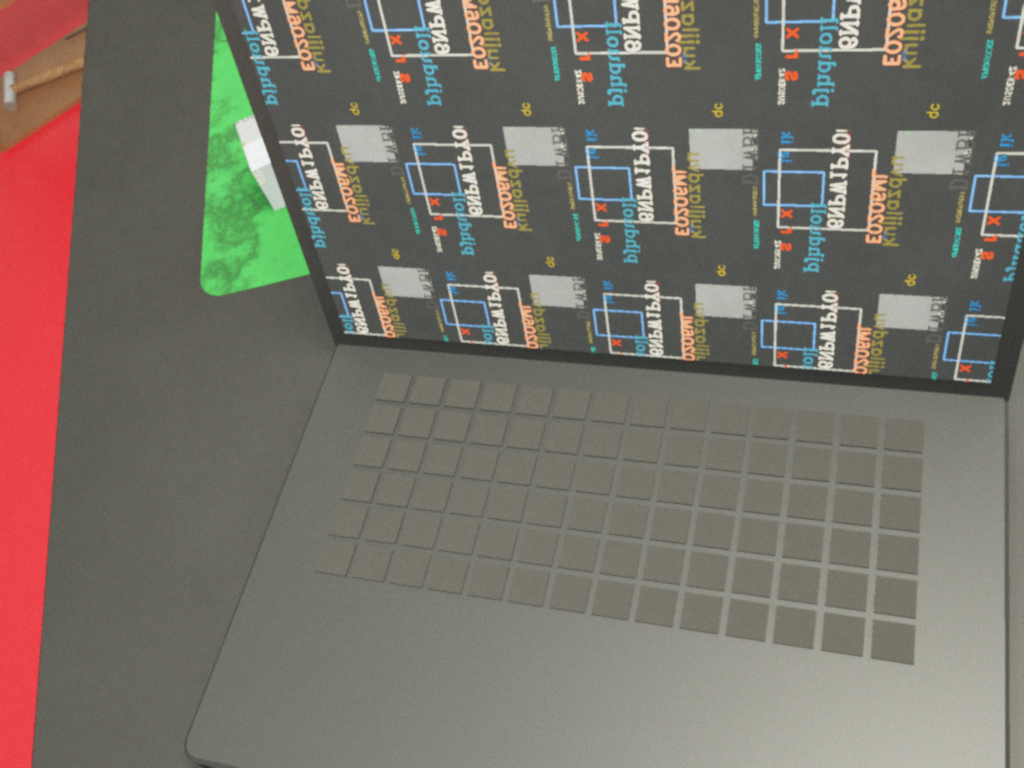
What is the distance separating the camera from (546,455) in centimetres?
49.5

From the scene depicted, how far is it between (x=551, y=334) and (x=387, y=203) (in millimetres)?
101

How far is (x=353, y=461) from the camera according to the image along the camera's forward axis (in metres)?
0.516

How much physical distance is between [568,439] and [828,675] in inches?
6.18

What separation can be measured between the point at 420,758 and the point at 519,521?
111 mm

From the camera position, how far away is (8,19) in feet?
8.232

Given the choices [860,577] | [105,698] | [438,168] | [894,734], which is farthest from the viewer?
[105,698]

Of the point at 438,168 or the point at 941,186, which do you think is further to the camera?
the point at 438,168

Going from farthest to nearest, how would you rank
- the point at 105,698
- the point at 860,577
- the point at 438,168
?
1. the point at 105,698
2. the point at 438,168
3. the point at 860,577

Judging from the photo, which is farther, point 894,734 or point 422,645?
point 422,645

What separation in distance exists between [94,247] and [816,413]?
45.8 centimetres

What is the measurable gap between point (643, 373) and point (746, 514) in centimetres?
9.0

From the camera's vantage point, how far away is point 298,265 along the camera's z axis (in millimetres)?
615

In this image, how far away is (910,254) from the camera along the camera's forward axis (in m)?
0.423

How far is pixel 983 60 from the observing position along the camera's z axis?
0.361m

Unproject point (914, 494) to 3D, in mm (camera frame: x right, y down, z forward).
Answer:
(172, 47, 445)

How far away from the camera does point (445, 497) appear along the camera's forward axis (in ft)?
1.618

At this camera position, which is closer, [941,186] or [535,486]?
[941,186]

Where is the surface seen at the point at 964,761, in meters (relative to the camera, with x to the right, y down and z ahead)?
(0.168, 0.140, 0.386)

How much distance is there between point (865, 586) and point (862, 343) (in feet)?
0.351

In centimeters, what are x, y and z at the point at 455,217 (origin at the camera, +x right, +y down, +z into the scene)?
(-2.6, -7.6, 47.6)

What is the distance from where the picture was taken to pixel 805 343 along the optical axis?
470 millimetres

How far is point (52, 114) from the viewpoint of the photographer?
2.241 m
